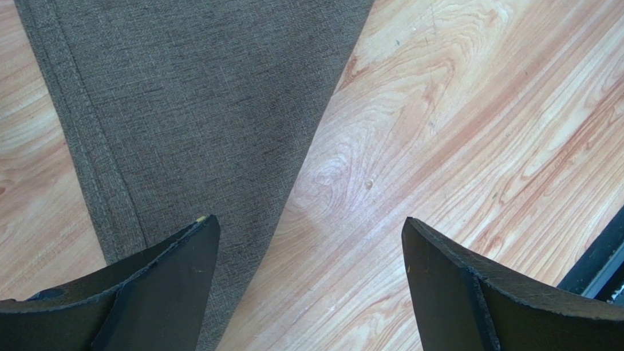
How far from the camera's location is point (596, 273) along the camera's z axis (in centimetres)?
27.0

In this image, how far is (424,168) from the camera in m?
0.232

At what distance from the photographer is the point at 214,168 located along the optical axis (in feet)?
0.653

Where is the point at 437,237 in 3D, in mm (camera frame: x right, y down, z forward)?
(40, 20, 119)

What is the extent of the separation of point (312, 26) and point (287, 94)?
42mm

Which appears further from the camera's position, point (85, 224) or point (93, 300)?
point (85, 224)

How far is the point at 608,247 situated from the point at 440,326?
0.248m

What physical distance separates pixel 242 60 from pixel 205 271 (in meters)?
0.122

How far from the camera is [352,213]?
220mm

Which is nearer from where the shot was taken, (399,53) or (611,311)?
(611,311)

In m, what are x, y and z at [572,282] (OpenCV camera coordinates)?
(0.185, 0.076, 0.261)

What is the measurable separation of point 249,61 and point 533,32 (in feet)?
0.653

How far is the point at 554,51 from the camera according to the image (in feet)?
0.857

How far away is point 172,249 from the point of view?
10.5 cm

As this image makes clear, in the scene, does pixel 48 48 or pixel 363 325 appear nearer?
pixel 48 48

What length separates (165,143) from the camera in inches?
7.61

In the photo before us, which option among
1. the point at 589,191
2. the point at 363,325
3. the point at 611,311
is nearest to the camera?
the point at 611,311

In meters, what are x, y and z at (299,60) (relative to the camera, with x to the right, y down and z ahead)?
(-0.007, -0.064, 0.209)

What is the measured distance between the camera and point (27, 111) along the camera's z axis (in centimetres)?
18.0

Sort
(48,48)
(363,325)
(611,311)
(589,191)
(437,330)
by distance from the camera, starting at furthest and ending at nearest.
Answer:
(589,191)
(363,325)
(48,48)
(437,330)
(611,311)

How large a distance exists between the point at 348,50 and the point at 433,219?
115 mm

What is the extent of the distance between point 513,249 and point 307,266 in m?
0.142

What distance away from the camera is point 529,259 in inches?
9.83
